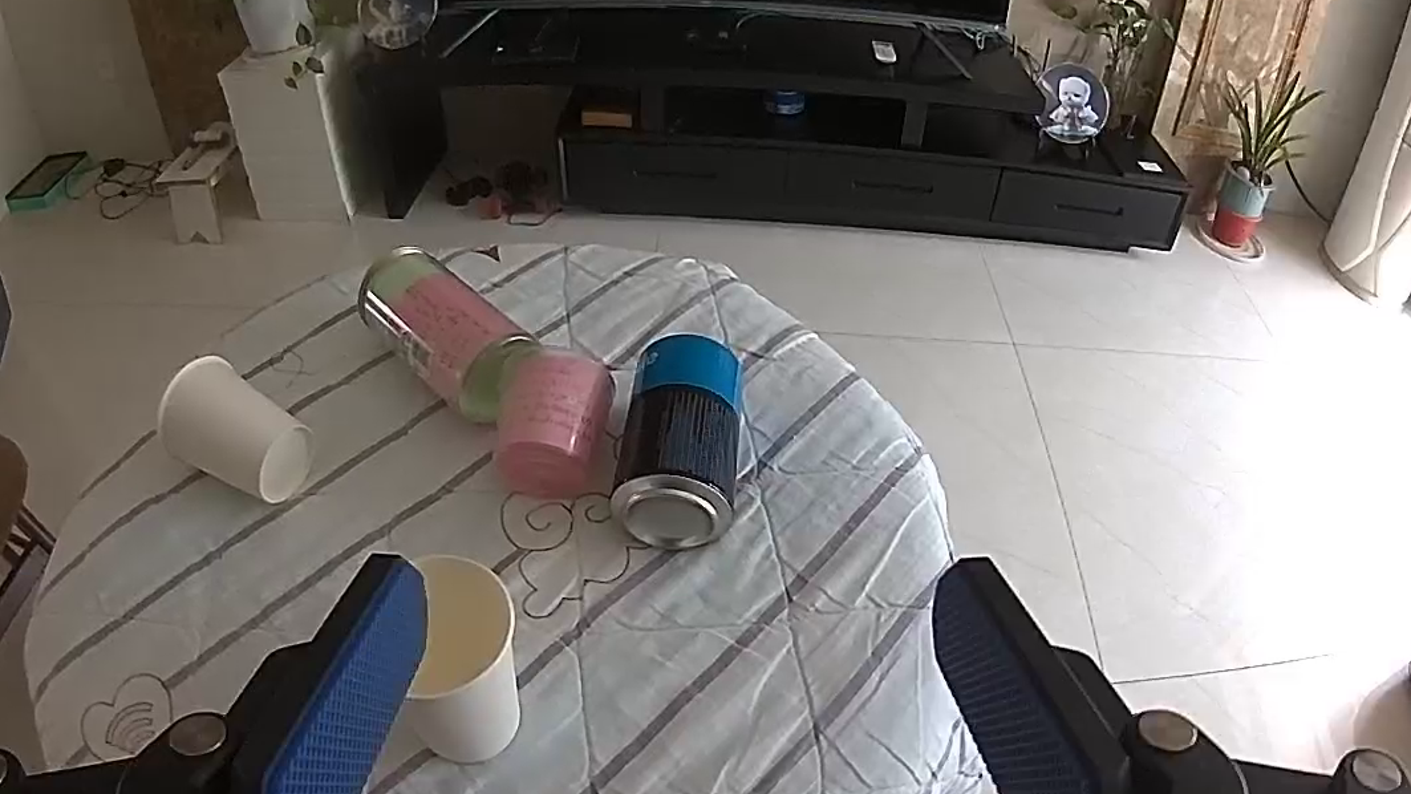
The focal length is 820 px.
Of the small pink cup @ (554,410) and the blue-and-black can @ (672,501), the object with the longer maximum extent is the blue-and-black can.
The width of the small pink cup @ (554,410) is 6 centimeters.
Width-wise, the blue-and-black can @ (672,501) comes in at 6 centimeters.
